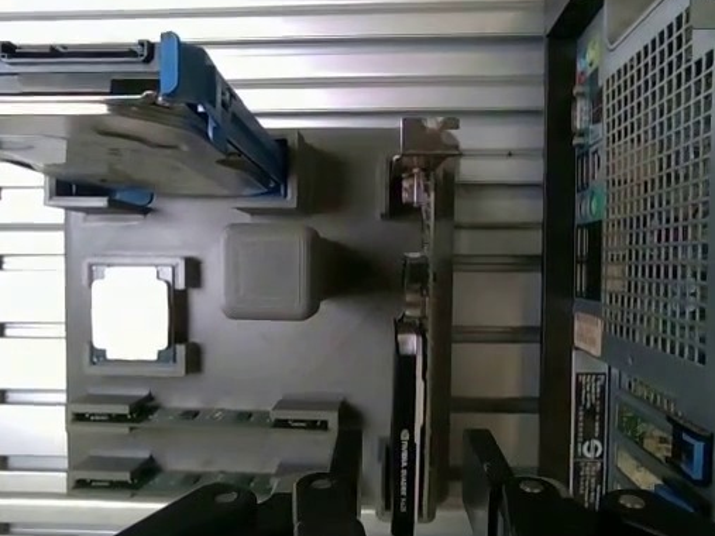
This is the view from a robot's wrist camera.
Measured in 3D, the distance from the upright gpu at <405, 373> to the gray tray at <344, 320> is 8.3 cm.
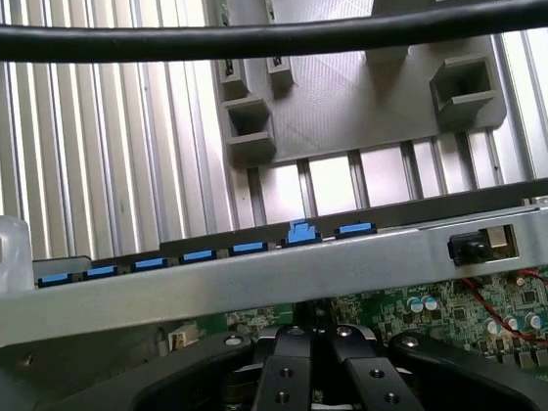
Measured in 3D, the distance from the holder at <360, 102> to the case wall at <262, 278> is 20.6 cm.
